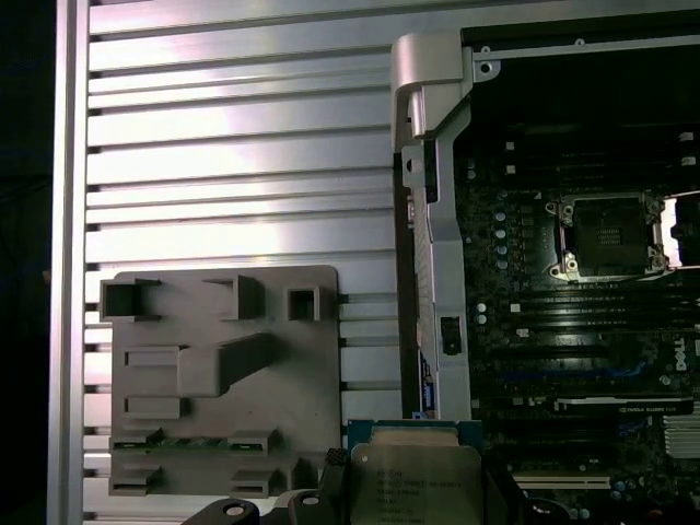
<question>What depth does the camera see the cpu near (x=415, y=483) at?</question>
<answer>12.6 cm, roughly.</answer>
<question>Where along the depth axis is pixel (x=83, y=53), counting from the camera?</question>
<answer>The camera is 44.3 cm from pixel (x=83, y=53).</answer>
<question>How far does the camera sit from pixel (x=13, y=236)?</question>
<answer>Close to 133.7 cm.</answer>
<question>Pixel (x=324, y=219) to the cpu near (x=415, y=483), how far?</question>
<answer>Best guess: 30.5 cm.</answer>
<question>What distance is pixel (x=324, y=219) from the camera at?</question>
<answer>40.8 cm from the camera.</answer>
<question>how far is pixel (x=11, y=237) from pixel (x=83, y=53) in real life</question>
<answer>My estimate is 119.6 cm.</answer>
